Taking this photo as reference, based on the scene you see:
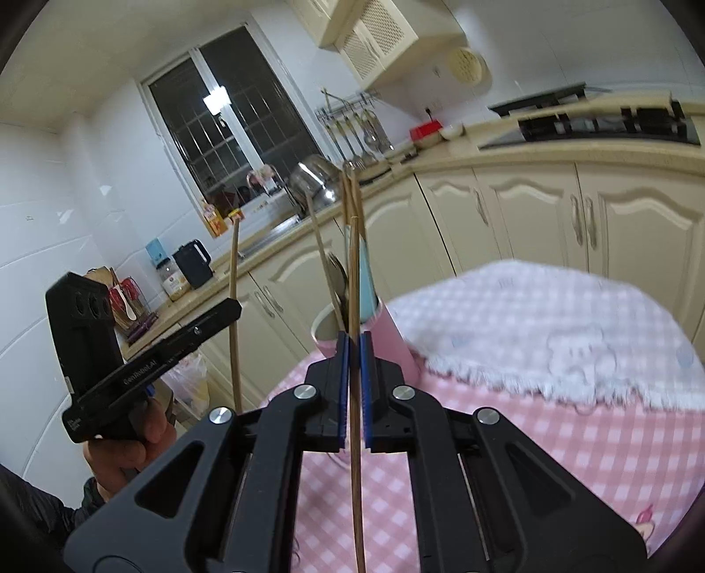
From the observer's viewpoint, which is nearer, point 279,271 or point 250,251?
point 279,271

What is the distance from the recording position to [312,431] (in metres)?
0.066

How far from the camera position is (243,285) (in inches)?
42.74

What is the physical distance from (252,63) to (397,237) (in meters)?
1.533

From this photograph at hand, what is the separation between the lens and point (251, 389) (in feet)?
4.008

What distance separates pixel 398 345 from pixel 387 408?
0.653 feet

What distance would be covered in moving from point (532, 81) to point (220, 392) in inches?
81.58

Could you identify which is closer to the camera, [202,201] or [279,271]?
[279,271]

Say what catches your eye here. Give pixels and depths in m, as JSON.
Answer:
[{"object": "pink cup", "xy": [398, 339], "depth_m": 0.271}, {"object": "table", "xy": [551, 445], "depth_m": 0.141}]

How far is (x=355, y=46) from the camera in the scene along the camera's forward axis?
48.02 inches

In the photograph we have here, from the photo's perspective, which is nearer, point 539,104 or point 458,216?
point 539,104

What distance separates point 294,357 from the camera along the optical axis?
124.1 centimetres

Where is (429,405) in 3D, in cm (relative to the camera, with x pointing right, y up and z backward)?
(2.2, -4.0, -7.2)

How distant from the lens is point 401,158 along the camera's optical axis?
1.478m

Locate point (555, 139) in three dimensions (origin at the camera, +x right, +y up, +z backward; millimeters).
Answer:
(530, 351, -509)

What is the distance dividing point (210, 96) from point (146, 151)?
1.800 feet

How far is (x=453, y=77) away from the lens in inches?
45.84

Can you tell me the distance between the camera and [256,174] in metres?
1.303
